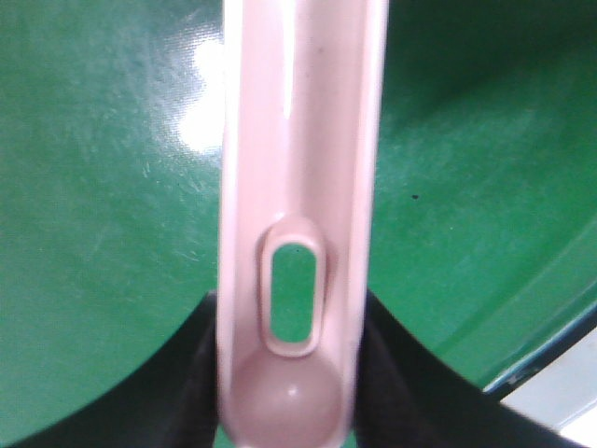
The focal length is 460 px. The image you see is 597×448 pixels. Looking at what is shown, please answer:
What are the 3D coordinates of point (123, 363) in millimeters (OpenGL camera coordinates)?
(-101, -97, -289)

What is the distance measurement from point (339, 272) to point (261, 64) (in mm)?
51

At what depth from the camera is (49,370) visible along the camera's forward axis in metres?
0.30

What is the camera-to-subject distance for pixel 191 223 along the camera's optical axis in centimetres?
22.7

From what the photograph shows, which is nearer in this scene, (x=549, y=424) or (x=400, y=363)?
(x=400, y=363)

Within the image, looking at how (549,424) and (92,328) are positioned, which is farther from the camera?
(92,328)

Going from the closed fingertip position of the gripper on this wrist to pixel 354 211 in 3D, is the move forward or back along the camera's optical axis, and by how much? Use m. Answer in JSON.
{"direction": "back", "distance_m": 0.018}

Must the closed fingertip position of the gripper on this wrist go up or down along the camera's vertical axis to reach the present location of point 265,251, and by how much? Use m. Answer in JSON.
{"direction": "up", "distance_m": 0.019}

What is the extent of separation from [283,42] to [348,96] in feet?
0.07

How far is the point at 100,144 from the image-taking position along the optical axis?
0.21 metres

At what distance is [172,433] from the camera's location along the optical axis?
6.0 cm

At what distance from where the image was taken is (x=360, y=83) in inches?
4.02

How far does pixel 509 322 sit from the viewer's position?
0.759 feet

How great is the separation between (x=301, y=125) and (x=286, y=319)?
0.444ft

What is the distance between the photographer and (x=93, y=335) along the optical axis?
0.915ft

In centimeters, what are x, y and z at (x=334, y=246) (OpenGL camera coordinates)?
(1.1, -0.9, -10.8)

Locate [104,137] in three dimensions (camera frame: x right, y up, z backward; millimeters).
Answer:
(-82, 31, -208)

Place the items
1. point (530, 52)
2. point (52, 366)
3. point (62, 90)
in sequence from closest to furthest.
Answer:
1. point (530, 52)
2. point (62, 90)
3. point (52, 366)

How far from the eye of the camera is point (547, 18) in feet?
0.52

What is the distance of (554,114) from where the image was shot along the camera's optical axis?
6.83 inches

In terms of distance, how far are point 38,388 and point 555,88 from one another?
1.138ft

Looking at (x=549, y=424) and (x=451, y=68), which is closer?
(x=451, y=68)

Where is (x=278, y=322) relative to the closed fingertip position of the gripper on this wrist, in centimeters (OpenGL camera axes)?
(-0.4, -2.7, -10.5)

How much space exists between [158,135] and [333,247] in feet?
0.41

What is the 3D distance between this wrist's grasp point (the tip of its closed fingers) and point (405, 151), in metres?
0.10

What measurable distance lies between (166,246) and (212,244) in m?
0.02

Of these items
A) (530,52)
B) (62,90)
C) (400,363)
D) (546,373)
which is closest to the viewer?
(400,363)
